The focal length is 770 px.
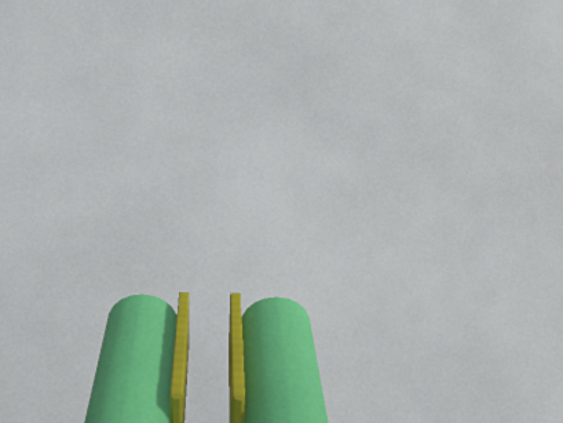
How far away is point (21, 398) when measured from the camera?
215 mm

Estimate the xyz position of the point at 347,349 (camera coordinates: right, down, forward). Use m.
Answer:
(0.021, 0.043, 0.244)

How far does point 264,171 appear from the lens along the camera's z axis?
0.814 ft

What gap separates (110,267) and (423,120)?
117 mm

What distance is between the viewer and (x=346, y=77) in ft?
0.862

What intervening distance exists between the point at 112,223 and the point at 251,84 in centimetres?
6.5

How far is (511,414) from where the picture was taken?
0.255m

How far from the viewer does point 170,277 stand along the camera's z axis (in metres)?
0.233

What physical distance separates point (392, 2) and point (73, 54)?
0.112 metres

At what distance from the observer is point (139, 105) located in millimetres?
241

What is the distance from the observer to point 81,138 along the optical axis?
23.4 cm

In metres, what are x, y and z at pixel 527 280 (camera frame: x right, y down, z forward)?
(0.083, 0.023, 0.266)

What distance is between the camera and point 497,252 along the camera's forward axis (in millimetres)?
265

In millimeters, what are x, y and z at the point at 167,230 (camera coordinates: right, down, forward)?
(-35, 6, 236)

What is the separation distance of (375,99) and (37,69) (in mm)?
111

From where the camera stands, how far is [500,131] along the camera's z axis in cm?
27.4

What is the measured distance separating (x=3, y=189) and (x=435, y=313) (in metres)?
0.142
